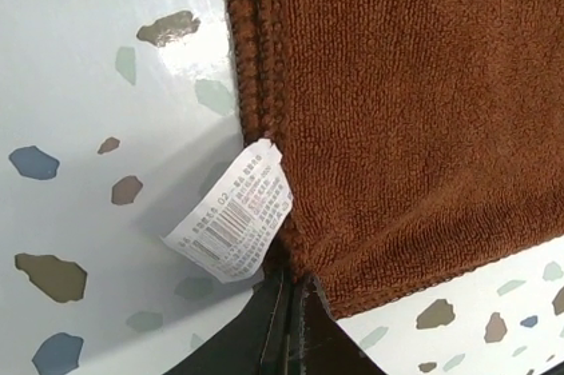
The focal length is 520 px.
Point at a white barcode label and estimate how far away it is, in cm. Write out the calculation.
Pixel: (225, 236)
Edges: (200, 264), (284, 174)
Apparent size = √((284 - 200)² + (264 - 174)²) = 123 px
Physical size ≈ 3.1 cm
Depth = focal length × physical size / apparent size = 520 × 3.1 / 123 = 13.1 cm
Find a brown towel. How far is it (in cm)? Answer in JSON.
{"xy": [489, 60], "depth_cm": 15.0}
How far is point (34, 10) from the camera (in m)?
0.101
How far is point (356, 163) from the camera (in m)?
0.145
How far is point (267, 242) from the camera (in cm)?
13.5
